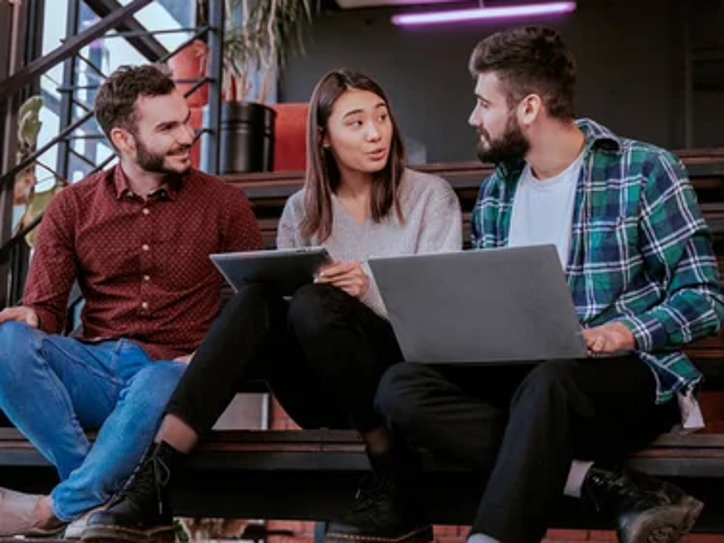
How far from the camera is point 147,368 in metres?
2.27

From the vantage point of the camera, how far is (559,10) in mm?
7176

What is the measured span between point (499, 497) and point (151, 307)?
1025 mm

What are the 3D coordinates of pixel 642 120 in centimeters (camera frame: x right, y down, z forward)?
(162, -88, 691)

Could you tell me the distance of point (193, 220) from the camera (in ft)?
8.46

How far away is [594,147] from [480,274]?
0.54 m

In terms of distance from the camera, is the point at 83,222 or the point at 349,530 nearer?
the point at 349,530

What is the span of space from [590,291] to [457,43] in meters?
5.25

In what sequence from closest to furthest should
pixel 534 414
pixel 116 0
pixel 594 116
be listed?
pixel 534 414, pixel 116 0, pixel 594 116

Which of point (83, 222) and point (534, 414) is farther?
point (83, 222)

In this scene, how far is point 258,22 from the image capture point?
15.2 feet

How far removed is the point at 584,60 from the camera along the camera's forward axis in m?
7.08

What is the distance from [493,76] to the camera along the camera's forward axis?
2379mm

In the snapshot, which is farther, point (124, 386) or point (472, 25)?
point (472, 25)

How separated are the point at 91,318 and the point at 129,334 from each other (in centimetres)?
11

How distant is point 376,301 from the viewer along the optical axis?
7.83 ft

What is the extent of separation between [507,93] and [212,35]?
6.32 ft

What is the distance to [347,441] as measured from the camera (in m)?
2.19

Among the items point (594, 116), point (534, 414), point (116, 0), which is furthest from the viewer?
point (594, 116)

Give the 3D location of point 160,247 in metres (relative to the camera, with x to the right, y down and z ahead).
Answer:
(-0.44, -0.05, 2.54)

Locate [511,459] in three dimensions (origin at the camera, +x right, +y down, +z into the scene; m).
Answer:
(0.22, 0.28, 1.79)

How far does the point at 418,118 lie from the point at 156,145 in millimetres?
4702

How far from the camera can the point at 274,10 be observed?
455cm
